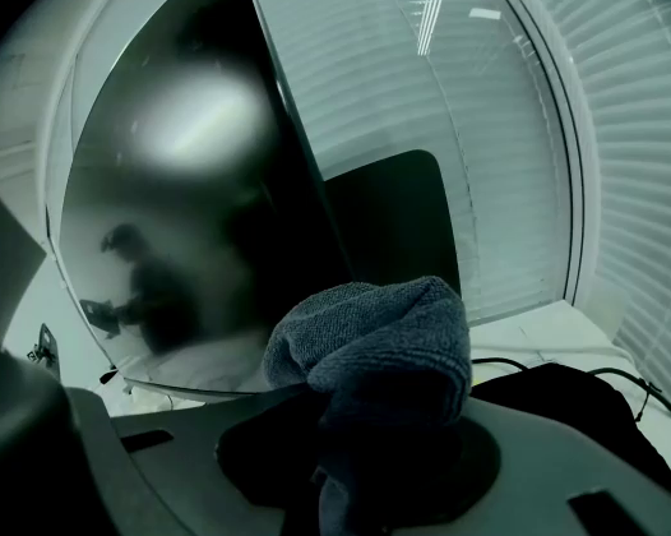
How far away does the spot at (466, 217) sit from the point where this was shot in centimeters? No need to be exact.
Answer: 22 cm
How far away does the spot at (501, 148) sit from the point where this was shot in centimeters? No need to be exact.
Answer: 18 cm
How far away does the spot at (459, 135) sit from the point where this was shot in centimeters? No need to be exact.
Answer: 19 cm
